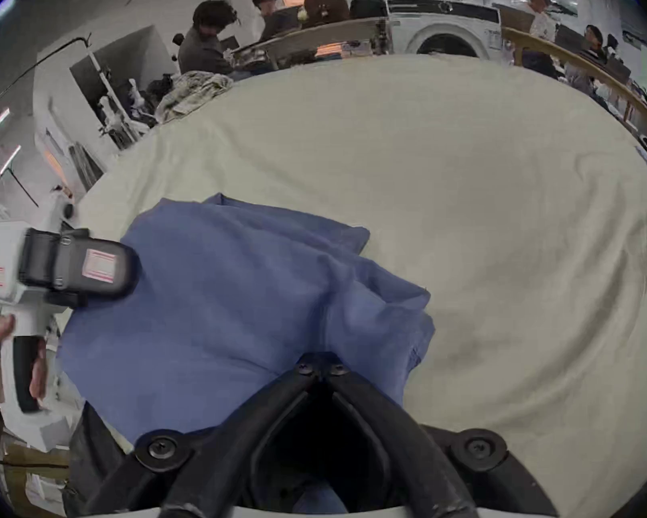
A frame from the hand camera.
Operator: Which is farther from the spot the photo was taken from, point x=320, y=148 or point x=361, y=106?
Robot: point x=361, y=106
Operator: camera to point x=249, y=67 longer than camera to point x=244, y=141? (Y/N)
Robot: Y
Operator: Please estimate how far point x=149, y=140 lies from point x=320, y=148. A rough figure will do.
Robot: 74 centimetres
Operator: whats closer to the camera point x=149, y=140 or point x=405, y=73
Robot: point x=405, y=73
Operator: Can you measure point x=250, y=145 to point x=405, y=73? A rough figure will do.
Robot: 37 centimetres
Operator: What is the direct line distance between point x=249, y=67 and point x=244, y=141? A rough figure will do.
Robot: 154 centimetres
